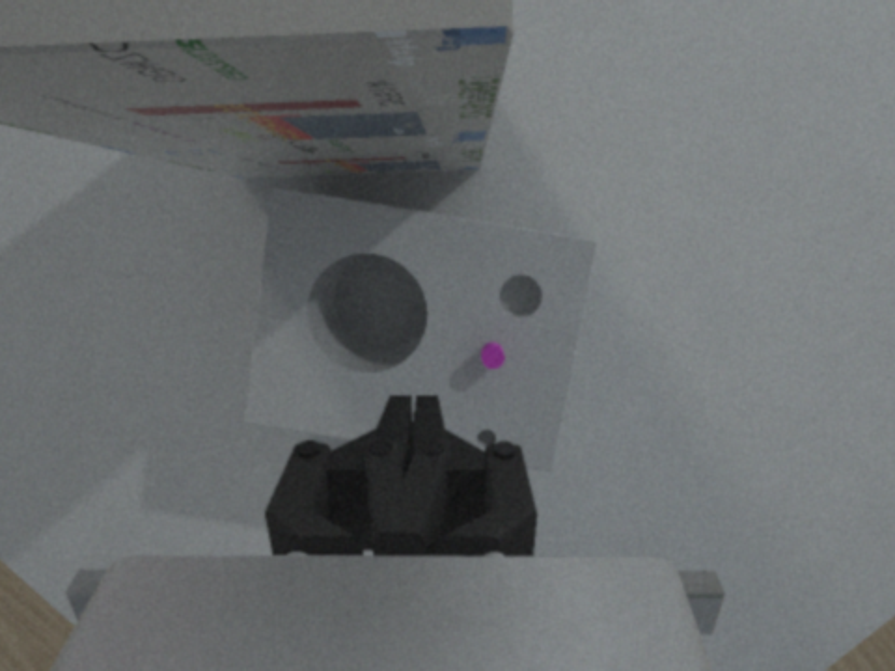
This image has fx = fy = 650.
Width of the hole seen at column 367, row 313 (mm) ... 43
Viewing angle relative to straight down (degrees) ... 9
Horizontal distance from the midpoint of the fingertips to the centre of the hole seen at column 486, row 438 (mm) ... 32
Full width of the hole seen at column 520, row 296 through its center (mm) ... 15
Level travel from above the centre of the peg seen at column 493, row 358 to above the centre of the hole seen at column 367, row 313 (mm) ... 47
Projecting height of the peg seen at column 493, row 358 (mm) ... 9
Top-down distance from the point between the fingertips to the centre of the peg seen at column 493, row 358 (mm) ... 23
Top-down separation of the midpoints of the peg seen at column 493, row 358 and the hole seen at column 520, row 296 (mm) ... 23
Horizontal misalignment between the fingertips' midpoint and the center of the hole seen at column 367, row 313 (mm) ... 31
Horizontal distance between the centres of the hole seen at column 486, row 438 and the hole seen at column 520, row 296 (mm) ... 54
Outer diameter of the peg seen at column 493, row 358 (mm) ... 8
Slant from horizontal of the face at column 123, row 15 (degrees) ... 0
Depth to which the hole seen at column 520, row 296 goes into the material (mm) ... 9
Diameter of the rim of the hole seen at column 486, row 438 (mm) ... 7
